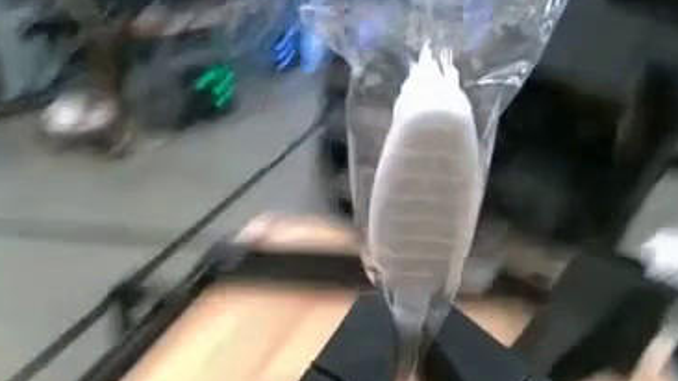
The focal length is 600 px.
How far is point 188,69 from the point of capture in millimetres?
4997

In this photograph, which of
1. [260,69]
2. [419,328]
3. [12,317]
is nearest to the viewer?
[419,328]

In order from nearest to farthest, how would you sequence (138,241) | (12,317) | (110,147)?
1. (12,317)
2. (138,241)
3. (110,147)

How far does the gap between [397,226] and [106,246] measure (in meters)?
3.044

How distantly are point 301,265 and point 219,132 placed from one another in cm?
421.9

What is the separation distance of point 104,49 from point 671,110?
15.834ft

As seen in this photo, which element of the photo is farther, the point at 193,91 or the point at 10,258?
the point at 193,91

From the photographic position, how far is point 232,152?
4.271m

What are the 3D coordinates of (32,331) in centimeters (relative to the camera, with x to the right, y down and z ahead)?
(-114.0, 52.8, 222.1)

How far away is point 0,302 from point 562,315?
272.4cm

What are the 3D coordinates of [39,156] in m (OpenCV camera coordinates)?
(-2.188, -0.249, 4.416)

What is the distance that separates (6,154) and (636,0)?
5.014 metres

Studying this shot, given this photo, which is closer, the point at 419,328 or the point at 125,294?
the point at 419,328

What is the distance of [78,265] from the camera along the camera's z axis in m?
2.722

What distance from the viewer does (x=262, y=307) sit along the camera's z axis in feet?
2.077

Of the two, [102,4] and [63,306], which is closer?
[63,306]

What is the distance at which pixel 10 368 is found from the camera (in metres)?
2.013

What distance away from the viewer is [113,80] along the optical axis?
180.14 inches

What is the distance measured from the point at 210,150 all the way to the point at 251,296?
12.494ft

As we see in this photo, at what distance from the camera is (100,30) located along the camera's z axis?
4483mm

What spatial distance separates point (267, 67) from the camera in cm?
565.5

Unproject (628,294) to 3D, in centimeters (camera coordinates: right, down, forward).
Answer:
(8.7, 3.1, 17.6)

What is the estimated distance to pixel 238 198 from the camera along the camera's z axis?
133.89 inches
